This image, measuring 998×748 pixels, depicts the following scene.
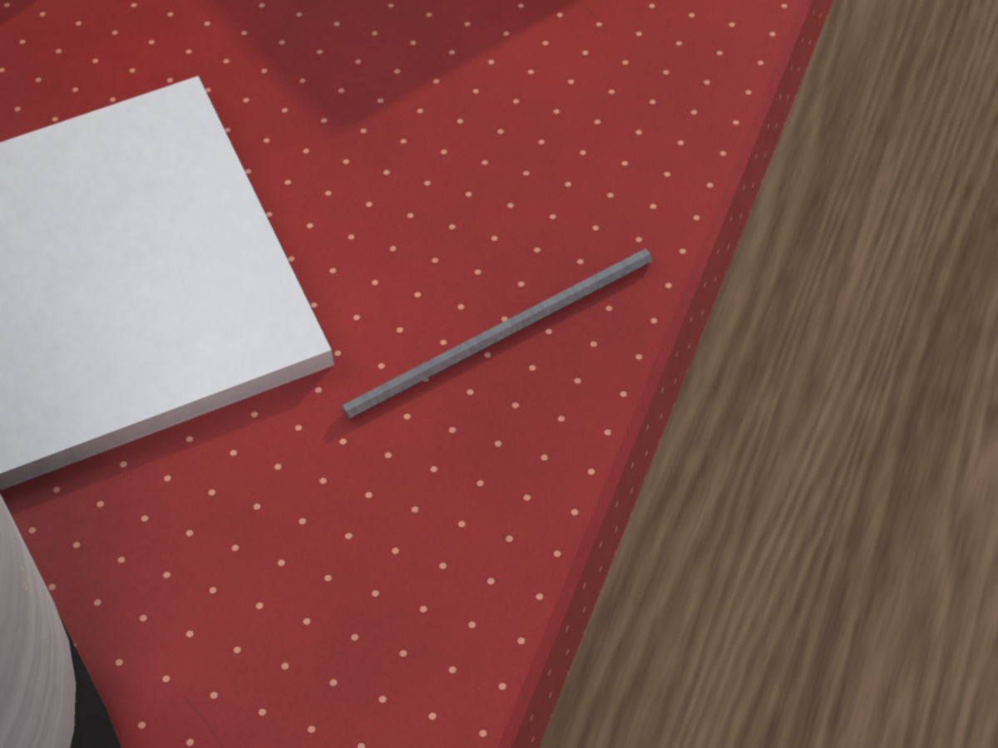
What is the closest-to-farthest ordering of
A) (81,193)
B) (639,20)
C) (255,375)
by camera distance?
(255,375), (81,193), (639,20)

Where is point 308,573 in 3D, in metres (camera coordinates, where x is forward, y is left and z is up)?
(0.342, 0.035, -0.037)

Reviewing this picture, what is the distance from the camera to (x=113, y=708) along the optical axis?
1.076 feet

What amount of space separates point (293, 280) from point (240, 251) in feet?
0.045

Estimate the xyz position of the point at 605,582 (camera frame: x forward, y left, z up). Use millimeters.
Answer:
(1172, -68, -132)

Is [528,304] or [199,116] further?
[199,116]

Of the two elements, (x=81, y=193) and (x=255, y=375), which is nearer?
(x=255, y=375)

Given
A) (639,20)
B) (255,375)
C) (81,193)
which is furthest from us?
(639,20)

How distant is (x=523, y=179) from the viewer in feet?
1.298

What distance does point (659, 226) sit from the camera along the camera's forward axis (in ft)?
1.269

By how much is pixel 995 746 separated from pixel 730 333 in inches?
13.25

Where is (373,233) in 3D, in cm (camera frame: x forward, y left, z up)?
(38.9, 2.6, 3.0)

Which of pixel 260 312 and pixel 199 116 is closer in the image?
pixel 260 312

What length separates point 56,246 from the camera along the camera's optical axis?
0.383 metres

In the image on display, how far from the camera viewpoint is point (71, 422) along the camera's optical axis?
0.358 metres

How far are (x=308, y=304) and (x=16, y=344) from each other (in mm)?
59

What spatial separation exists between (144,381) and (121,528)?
1.20 inches

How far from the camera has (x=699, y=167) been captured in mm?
396

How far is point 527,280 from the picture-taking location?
380 millimetres

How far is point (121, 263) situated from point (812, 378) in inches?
36.37

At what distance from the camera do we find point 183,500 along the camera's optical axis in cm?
35.2

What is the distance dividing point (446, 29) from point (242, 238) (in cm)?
7.7

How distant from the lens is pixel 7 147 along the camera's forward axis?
400mm
